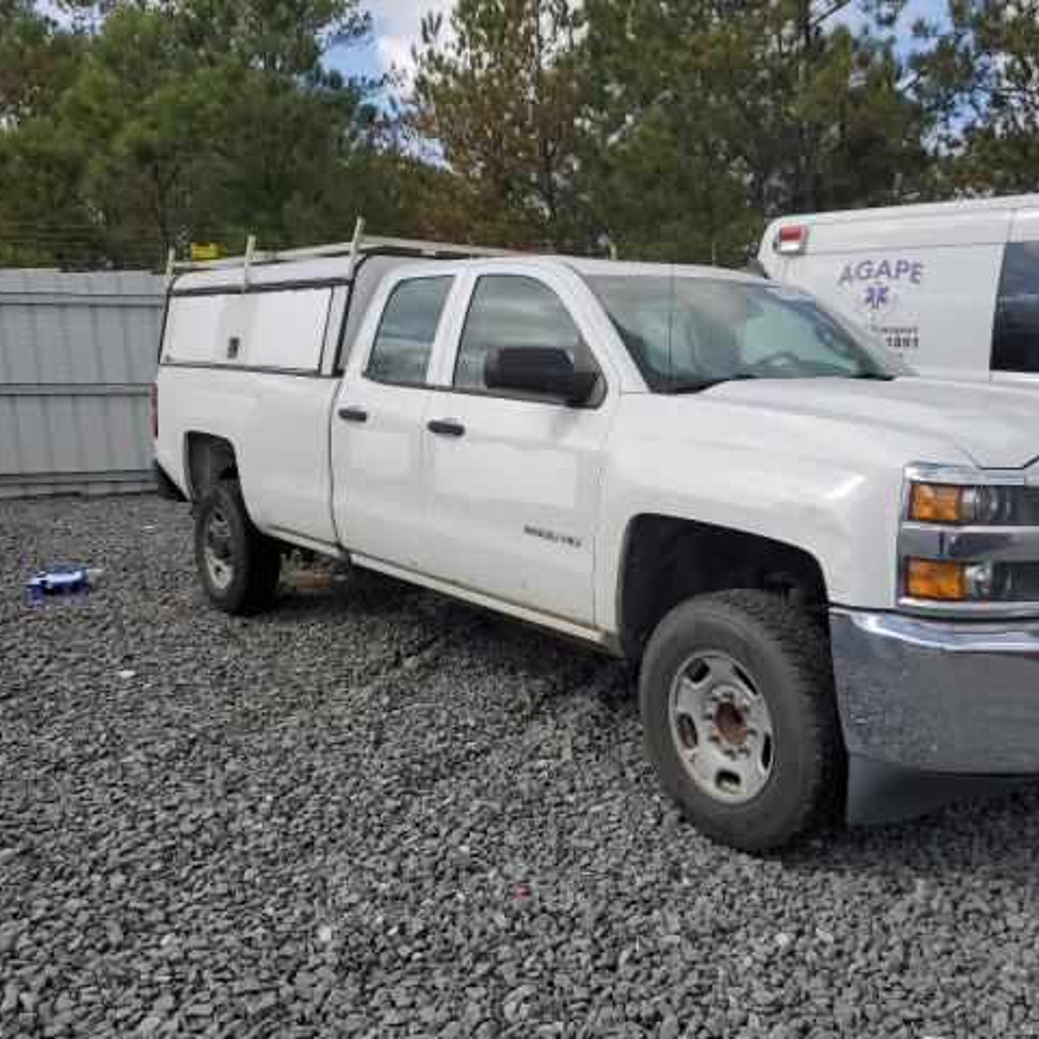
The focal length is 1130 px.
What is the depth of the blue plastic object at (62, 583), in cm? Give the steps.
Endpoints: (26, 587), (89, 579)
Real size ≈ 37.6 cm
Size in pixels = √((89 − 26)² + (587 − 579)²) = 64 px
Distance = focal length × real size / size in pixels = 1130 × 37.6 / 64 = 663.9 cm
